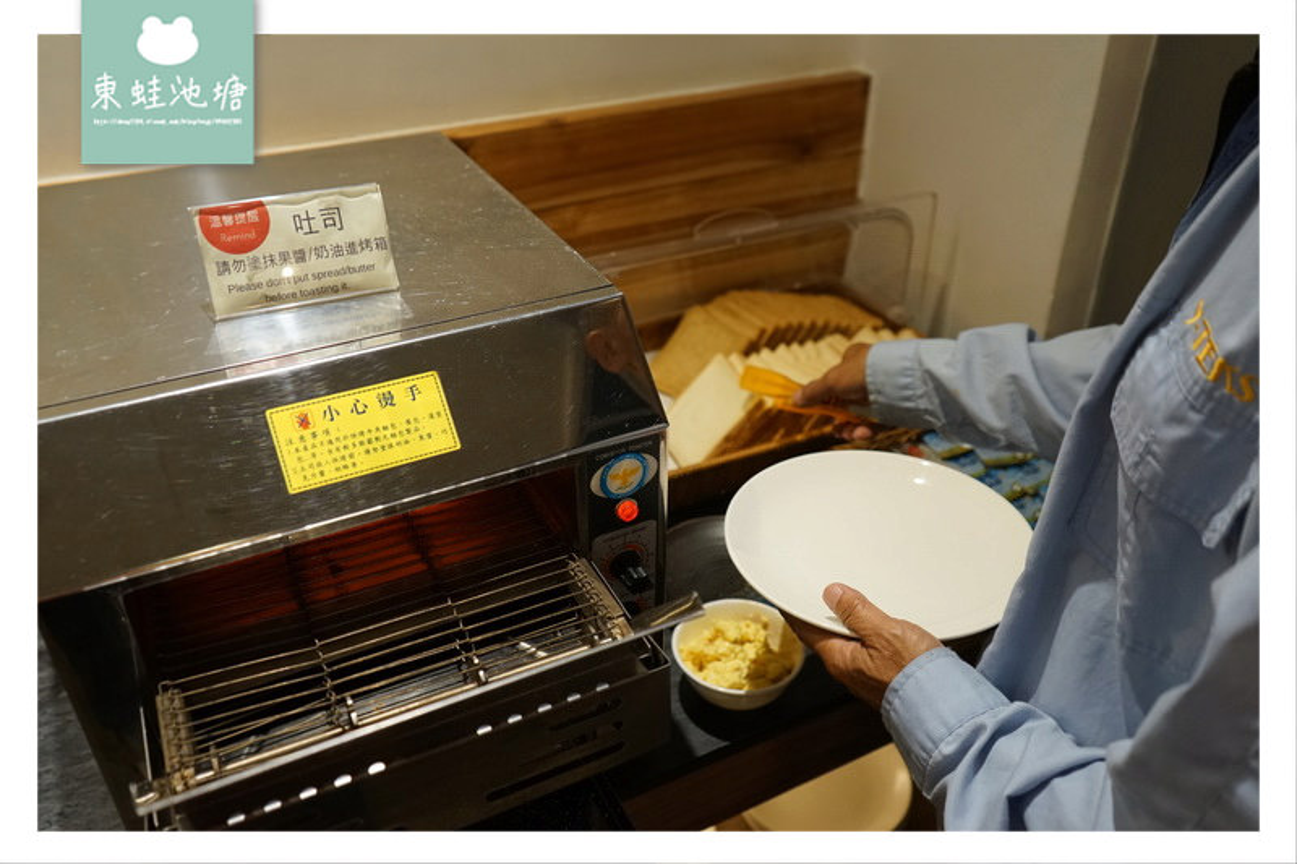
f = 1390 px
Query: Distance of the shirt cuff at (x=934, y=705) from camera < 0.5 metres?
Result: no
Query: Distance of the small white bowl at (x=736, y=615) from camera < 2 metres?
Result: yes
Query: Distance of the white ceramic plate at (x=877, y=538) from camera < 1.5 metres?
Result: yes
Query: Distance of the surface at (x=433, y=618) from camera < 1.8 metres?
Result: yes
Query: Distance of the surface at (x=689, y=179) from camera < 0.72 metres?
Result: no
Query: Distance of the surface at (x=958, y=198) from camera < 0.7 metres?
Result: no
